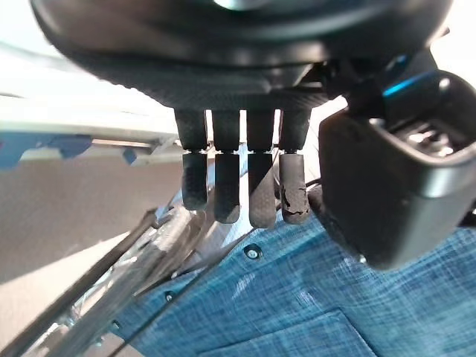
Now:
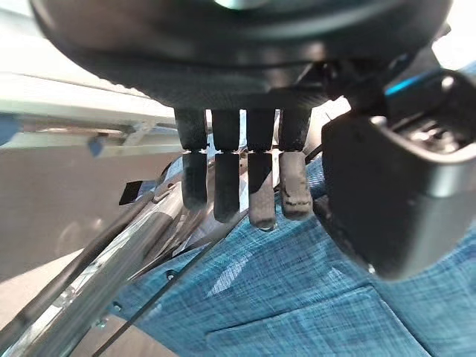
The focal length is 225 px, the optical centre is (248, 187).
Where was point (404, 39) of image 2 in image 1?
on the gripper
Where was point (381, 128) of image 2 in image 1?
on the gripper
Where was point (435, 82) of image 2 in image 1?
on the gripper
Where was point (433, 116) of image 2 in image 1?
on the gripper
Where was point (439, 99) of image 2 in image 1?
on the gripper
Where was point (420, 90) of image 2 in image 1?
on the gripper
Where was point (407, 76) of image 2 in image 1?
on the gripper
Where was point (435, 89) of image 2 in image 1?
on the gripper
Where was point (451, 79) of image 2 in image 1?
on the gripper
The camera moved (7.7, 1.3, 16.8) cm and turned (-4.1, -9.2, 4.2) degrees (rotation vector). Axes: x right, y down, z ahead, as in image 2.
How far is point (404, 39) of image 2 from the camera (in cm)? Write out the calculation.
In image 1: it moves with the camera, so can't triangulate
Depth ≈ 4.8 cm
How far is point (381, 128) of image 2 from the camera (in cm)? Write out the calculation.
In image 1: it moves with the camera, so can't triangulate
Depth ≈ 5.3 cm
